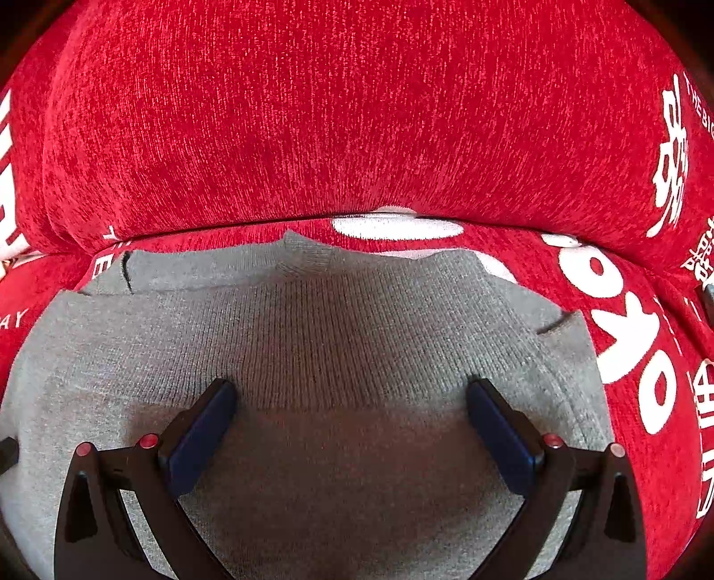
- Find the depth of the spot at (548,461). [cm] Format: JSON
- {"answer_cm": 5.5}
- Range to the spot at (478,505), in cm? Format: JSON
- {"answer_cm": 8.4}
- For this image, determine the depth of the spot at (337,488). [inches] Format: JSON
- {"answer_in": 3.5}
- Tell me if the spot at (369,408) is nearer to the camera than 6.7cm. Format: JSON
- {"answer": false}
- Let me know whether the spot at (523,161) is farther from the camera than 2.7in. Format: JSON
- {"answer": true}
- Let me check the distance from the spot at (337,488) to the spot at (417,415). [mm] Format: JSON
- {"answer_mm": 46}
